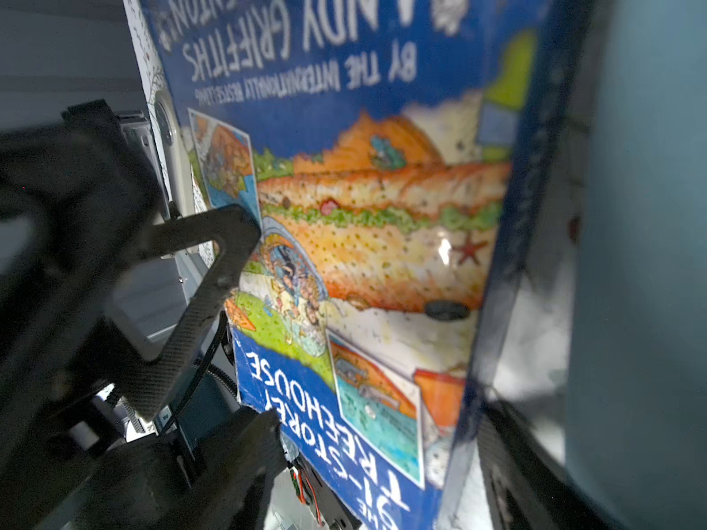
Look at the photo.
**What's the spacing between the jaw tips and the blue paperback book at (363, 230)?**
Close to 6.2cm.

